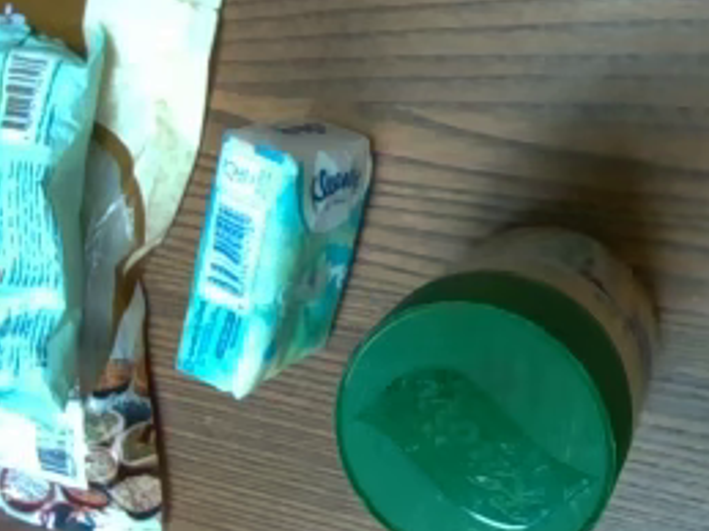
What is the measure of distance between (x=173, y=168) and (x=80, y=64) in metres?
0.043

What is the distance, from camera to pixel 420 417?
199mm

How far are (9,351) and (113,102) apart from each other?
8.6 centimetres

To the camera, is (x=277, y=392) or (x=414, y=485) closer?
(x=414, y=485)

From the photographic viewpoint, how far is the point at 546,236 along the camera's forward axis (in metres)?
0.245

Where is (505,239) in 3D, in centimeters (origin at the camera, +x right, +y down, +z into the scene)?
(4.3, -0.7, 25.0)

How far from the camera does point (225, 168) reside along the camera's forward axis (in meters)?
0.241

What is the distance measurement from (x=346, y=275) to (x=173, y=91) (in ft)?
0.267

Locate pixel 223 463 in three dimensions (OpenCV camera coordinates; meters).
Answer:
(-0.047, 0.072, 0.333)

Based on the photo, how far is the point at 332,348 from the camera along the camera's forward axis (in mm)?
302

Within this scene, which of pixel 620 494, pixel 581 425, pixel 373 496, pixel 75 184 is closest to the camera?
pixel 581 425

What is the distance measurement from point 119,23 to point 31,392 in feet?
0.396

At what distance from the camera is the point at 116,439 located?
325 millimetres

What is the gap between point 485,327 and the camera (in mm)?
187

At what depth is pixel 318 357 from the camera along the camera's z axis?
12.02 inches

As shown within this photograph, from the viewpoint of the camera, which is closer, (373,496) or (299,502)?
(373,496)

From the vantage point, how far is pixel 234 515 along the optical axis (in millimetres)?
336

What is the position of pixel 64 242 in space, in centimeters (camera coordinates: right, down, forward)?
(-9.1, -0.8, 29.3)

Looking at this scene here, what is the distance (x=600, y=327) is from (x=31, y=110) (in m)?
0.188

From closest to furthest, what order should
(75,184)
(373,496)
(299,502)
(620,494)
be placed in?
1. (373,496)
2. (620,494)
3. (75,184)
4. (299,502)

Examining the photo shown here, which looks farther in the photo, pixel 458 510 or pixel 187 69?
pixel 187 69

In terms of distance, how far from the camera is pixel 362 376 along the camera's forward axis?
0.202 m

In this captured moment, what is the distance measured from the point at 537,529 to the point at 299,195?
0.346 feet
